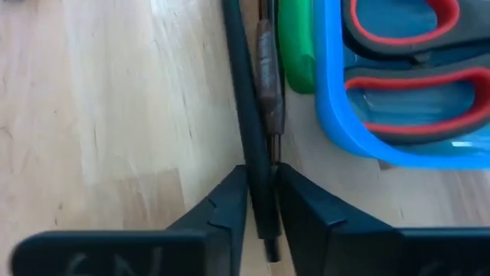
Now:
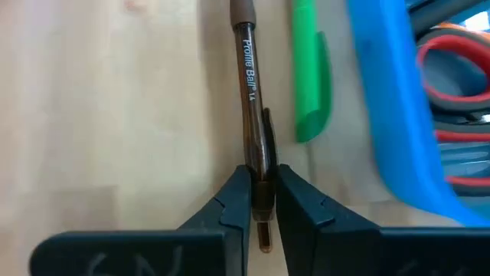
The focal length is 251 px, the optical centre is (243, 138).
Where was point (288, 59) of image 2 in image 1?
out of view
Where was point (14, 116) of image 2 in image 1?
[34, 70]
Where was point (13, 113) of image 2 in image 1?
[31, 66]
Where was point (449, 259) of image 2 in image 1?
on the gripper
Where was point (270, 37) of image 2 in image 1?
out of view
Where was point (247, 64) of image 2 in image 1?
moved
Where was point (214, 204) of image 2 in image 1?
on the gripper
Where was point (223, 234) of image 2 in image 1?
on the gripper
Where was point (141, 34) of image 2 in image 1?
out of view
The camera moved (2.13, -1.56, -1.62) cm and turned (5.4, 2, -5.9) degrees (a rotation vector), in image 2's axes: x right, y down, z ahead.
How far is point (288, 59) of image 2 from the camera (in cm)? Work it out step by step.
In image 1: out of view, so can't triangulate
Depth by eye ≈ 11.8 cm
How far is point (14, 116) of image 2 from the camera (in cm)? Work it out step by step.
In image 1: (34, 70)
Lens distortion: small
Without the rotation = (34, 70) rotated by (-5.4, -2, 5.9) degrees = (31, 72)
Shift in y = 72 − 116 = -44 px
Pixels from centre = 72 − 138 = -66 px
Depth = (focal length × move down − pixels from centre × move ahead) / shift = (251 × (-1.56) − (-66) × (-1.62)) / (-44) = (-391.56 − 106.92) / (-44) = -498.48 / (-44) = 11.3 cm
